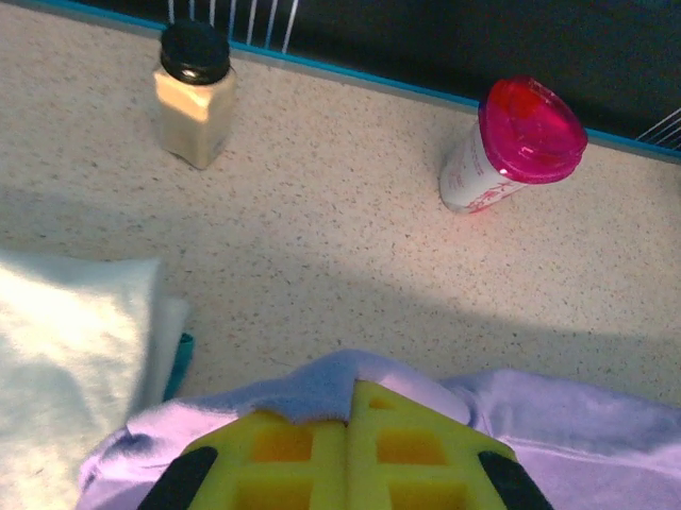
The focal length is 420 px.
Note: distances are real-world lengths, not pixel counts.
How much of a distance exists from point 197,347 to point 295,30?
0.317 meters

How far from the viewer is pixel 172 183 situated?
12.98 inches

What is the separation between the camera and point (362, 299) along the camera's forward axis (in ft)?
1.127

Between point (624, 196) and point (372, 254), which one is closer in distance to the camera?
point (372, 254)

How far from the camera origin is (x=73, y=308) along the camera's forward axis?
204 mm

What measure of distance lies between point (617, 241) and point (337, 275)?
1.132ft

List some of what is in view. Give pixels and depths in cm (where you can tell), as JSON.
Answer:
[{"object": "jar", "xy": [194, 90], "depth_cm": 26.3}, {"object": "white t-shirt", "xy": [64, 351], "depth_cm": 20.0}, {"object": "purple t-shirt", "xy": [575, 425]}, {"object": "pink-lid cup", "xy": [516, 149], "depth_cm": 31.1}]

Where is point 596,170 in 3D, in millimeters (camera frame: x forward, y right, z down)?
(507, 316, -104)

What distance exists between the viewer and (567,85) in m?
0.480

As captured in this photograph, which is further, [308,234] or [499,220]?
[499,220]

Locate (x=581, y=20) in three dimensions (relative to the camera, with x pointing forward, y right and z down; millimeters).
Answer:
(405, 239, -232)

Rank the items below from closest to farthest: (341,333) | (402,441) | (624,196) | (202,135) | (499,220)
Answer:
1. (402,441)
2. (202,135)
3. (341,333)
4. (499,220)
5. (624,196)

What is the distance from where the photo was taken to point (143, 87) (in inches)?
13.87

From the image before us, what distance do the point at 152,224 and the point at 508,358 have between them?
1.042ft

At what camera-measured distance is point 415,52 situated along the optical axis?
17.14 inches

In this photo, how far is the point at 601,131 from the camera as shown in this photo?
55.6 cm

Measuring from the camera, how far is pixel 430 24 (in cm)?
40.6

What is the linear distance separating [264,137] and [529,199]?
11.38 inches
